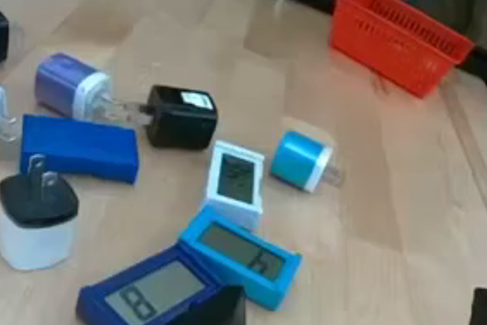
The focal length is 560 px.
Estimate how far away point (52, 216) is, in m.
0.244
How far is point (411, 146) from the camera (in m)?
0.536
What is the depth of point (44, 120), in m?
0.318
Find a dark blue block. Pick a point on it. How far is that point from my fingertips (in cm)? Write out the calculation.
Where the fingertips would meet: pixel (355, 310), depth ≈ 11.0 cm
Dark blue block: pixel (85, 147), depth ≈ 31.5 cm
Ahead = object depth - fingertip depth = 31.5 - 11.0 = 20.5 cm
Right of the fingertips ≈ -13.3 cm
Down from the fingertips ≈ -5.6 cm
Distance = √(ahead² + right² + down²) = √(20.5² + (-13.3)² + (-5.6)²) = 25.1 cm
